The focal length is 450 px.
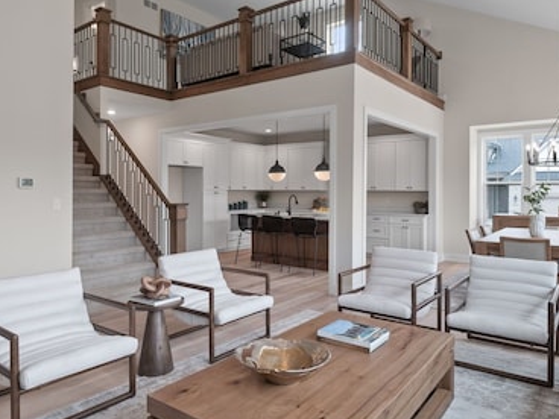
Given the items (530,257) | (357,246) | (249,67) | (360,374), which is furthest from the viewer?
(249,67)

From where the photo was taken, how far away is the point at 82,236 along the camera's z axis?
5.72 meters

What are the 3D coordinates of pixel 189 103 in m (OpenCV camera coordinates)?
(-1.45, -1.71, 7.16)

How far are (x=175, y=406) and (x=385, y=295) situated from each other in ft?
8.04

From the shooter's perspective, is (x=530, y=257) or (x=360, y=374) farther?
(x=530, y=257)

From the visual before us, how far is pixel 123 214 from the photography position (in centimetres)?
640

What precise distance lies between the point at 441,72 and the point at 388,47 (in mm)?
1671

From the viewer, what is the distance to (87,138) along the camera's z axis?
7159mm

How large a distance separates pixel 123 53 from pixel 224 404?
6.79 meters

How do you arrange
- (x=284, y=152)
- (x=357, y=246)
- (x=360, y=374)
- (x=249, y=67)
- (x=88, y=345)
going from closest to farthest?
(x=360, y=374) → (x=88, y=345) → (x=357, y=246) → (x=249, y=67) → (x=284, y=152)

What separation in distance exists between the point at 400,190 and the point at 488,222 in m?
1.67

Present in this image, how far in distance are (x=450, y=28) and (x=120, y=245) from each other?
6.58 m

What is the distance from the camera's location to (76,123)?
24.1ft

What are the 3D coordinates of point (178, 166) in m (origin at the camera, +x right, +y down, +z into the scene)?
(-1.97, -0.87, 8.81)

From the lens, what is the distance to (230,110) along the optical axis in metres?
6.54

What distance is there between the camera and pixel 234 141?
9.75 meters

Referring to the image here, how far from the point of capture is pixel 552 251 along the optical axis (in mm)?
4740

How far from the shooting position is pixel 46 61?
14.9 feet

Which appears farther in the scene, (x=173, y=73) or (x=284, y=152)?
(x=284, y=152)

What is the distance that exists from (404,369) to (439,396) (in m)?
0.60

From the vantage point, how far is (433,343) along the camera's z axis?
2.56m

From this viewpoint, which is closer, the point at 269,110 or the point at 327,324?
the point at 327,324

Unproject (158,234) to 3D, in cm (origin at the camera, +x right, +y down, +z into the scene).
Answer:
(-165, 33, 621)
